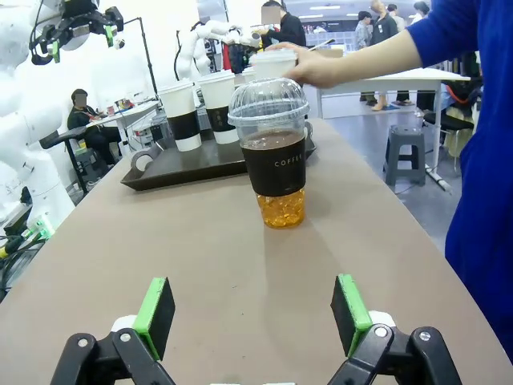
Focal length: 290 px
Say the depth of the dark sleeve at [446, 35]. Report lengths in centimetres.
35.2 centimetres
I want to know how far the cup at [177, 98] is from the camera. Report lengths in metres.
0.626 metres
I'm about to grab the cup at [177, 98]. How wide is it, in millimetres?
69 millimetres
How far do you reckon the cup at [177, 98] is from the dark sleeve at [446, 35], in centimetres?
56.9 centimetres
